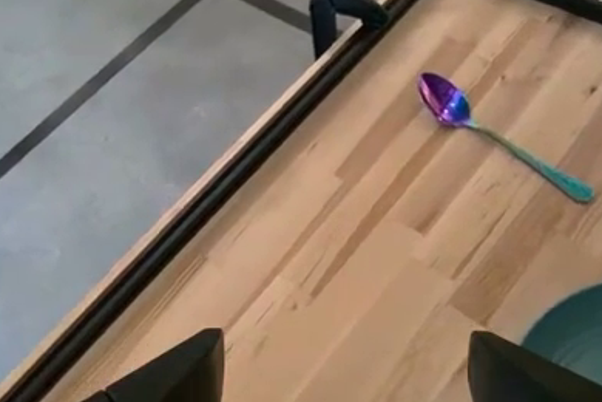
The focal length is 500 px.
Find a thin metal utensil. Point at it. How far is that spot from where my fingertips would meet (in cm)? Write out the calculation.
Where the fingertips would meet: at (357, 356), depth ≈ 11.0 cm
Thin metal utensil: at (442, 96), depth ≈ 51.4 cm
Ahead = object depth - fingertip depth = 51.4 - 11.0 = 40.4 cm
Right of the fingertips ≈ 12.5 cm
Down from the fingertips ≈ -19.6 cm
Distance = √(ahead² + right² + down²) = √(40.4² + 12.5² + (-19.6)²) = 46.6 cm
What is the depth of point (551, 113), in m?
0.506
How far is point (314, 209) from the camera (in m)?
0.492
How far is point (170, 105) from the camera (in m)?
1.777
